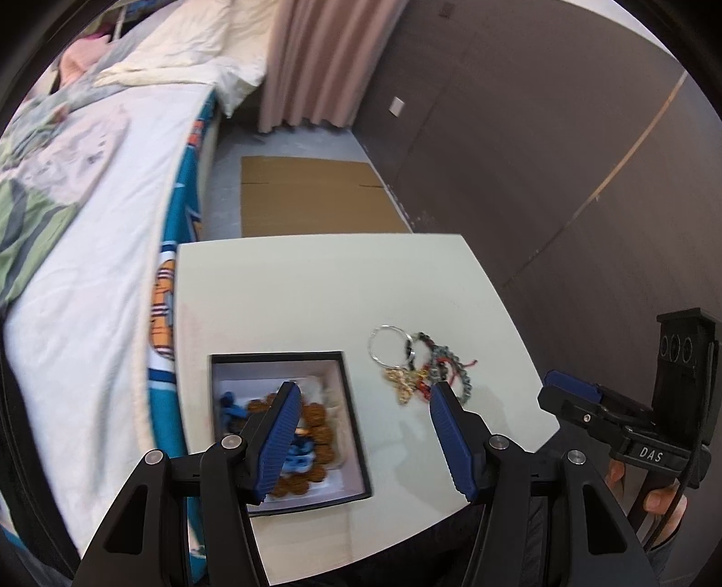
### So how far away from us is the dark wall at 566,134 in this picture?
That's 511mm.

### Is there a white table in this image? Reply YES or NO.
YES

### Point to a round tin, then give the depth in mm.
I don't see a round tin.

